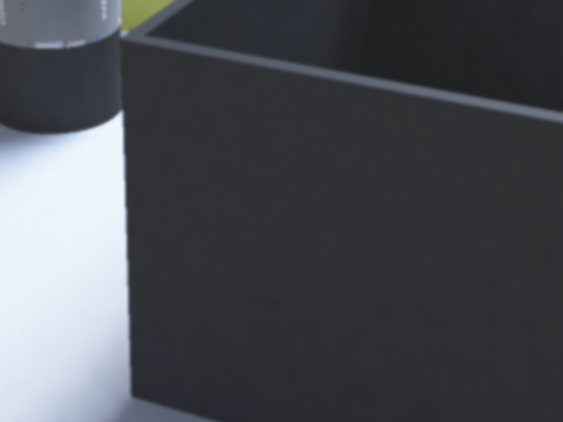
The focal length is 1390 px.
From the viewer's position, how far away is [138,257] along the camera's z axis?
407mm

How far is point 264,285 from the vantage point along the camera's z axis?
1.292 feet

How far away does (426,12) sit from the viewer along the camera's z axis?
1.808 ft

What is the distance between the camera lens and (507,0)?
536 mm

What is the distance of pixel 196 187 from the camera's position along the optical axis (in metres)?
0.388
